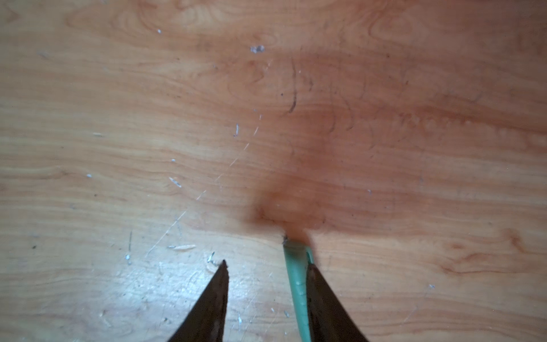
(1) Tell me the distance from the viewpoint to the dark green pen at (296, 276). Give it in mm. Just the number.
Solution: 113
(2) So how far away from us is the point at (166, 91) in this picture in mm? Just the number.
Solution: 109
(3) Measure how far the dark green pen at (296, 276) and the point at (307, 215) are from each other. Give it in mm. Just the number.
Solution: 34
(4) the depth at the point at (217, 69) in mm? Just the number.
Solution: 108
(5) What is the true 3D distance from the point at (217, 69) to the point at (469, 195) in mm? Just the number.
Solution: 167
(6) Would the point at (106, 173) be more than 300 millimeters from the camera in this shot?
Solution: no
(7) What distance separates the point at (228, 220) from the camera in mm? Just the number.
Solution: 117
